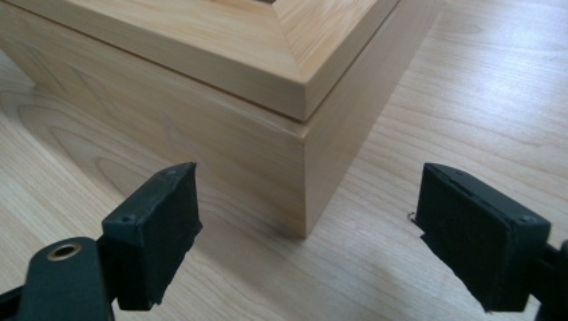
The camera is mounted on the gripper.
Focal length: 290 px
the spot at (133, 141) depth (from camera): 17 cm
the spot at (225, 46) camera range: 7 cm
the spot at (160, 91) distance from viewpoint: 11 cm
the spot at (366, 98) depth estimate: 12 cm
range to the spot at (129, 290): 6 cm
farther from viewpoint the spot at (243, 250) vs the spot at (130, 66): the spot at (243, 250)
Euclidean the spot at (243, 250)–the spot at (366, 98): 9 cm
